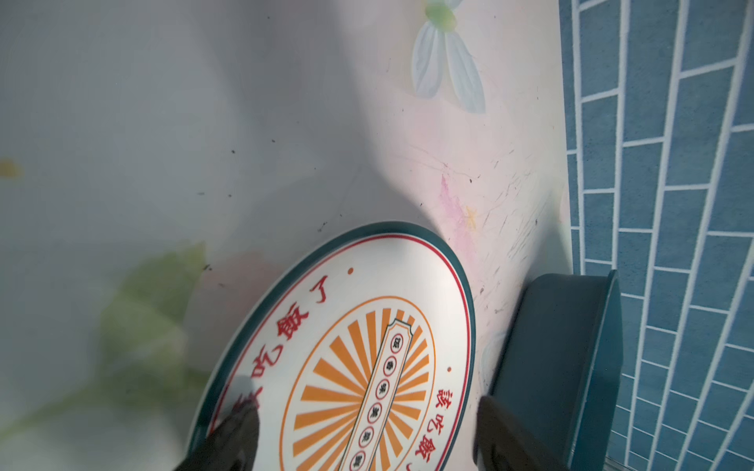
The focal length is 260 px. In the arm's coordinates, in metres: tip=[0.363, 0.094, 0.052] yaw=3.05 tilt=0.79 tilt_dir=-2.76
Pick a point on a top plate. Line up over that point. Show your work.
Top plate: pixel (349, 355)
Going straight down, the gripper lands at: (313, 370)
Gap right in the image ≈ 0.021 m
Gap up in the image ≈ -0.001 m
Image right, in the arm's axes = (cos(yaw), sin(yaw)) = (cos(3.05), sin(3.05)) = (-0.996, 0.091)
Image up, in the arm's axes = (-sin(yaw), cos(yaw)) = (-0.091, -0.996)
Move = gap right × image right + gap up × image up = 0.021 × (-0.996, 0.091) + (-0.001) × (-0.091, -0.996) = (-0.021, 0.003) m
Target = tip + move = (0.363, 0.094) + (-0.021, 0.003) = (0.342, 0.097) m
Distance to move = √((-0.021)² + 0.003²) = 0.021 m
Lined up before the move (within 0.02 m)? 0.021 ≥ 0.02, so no
